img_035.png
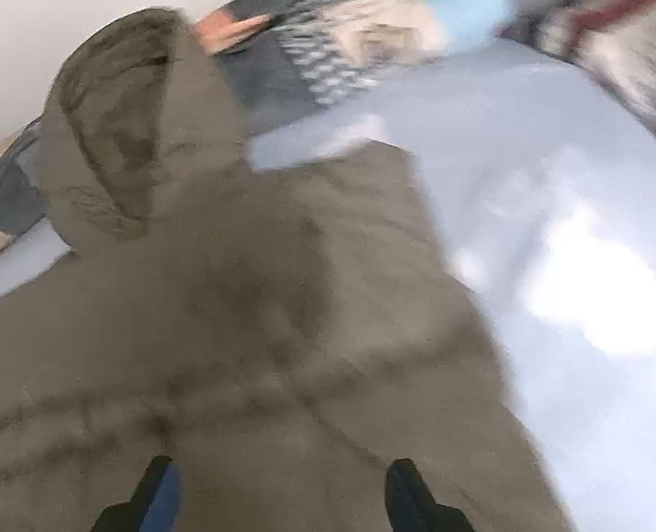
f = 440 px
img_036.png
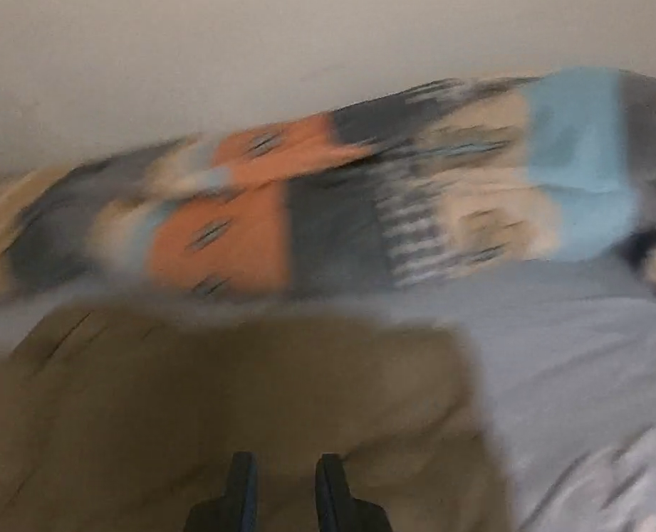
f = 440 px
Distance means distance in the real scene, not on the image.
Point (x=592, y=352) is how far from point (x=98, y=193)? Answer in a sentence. My estimate is 617 mm.
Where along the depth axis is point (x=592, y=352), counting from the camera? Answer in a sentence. That's 378 mm.
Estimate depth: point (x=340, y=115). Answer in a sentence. I'd estimate 619 mm.
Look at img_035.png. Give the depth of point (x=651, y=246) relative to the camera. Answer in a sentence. It's about 272 mm away.
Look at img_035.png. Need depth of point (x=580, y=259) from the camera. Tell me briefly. Roughly 279 mm from the viewpoint.
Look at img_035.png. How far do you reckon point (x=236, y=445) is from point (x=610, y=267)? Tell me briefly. Estimated: 277 mm.
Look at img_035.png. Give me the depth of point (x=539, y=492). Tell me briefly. About 157 mm from the camera.
